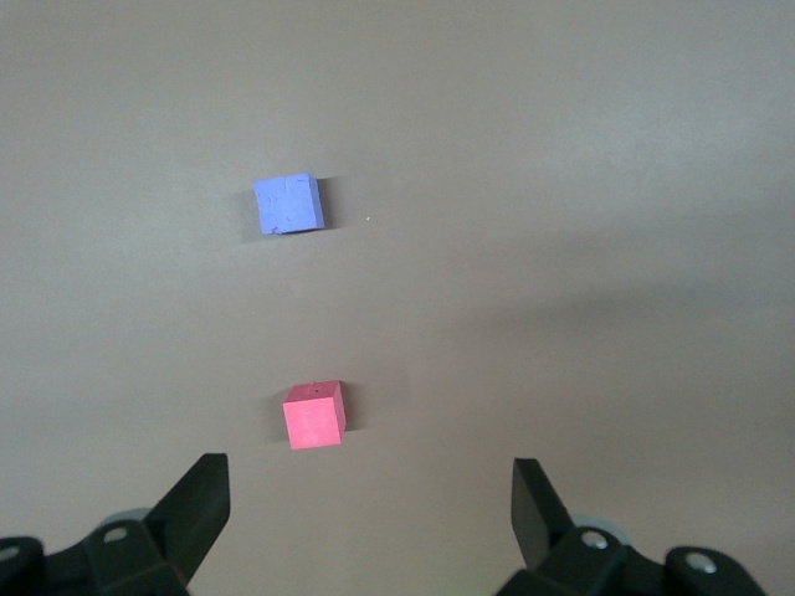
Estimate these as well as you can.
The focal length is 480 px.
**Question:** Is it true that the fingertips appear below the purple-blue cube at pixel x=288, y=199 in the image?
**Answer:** yes

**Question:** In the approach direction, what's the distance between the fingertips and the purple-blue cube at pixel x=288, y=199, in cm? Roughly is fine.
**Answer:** about 37 cm

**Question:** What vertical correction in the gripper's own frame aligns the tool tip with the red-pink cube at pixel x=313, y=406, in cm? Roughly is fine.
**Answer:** 9 cm down

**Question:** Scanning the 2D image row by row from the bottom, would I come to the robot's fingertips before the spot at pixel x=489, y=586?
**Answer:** no

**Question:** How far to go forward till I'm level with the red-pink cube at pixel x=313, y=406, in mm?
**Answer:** about 390 mm

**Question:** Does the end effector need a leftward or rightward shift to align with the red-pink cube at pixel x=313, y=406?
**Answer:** left

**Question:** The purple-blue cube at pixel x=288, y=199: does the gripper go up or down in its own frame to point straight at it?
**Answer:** up

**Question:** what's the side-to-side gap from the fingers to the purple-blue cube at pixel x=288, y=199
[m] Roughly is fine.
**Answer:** 0.11 m to the left

